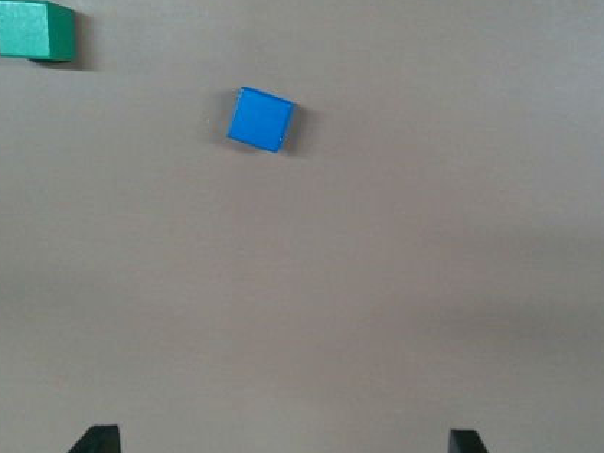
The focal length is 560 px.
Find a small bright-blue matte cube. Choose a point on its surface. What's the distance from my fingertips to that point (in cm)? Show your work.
Where the fingertips would meet: at (291, 442), depth ≈ 16.4 cm
Small bright-blue matte cube: at (261, 114), depth ≈ 51.7 cm
Ahead = object depth - fingertip depth = 51.7 - 16.4 = 35.3 cm
Right of the fingertips ≈ -5.1 cm
Down from the fingertips ≈ -17.5 cm
Distance = √(ahead² + right² + down²) = √(35.3² + (-5.1)² + (-17.5)²) = 39.7 cm
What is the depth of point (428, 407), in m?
0.65
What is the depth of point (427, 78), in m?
0.56
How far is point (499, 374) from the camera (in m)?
0.64
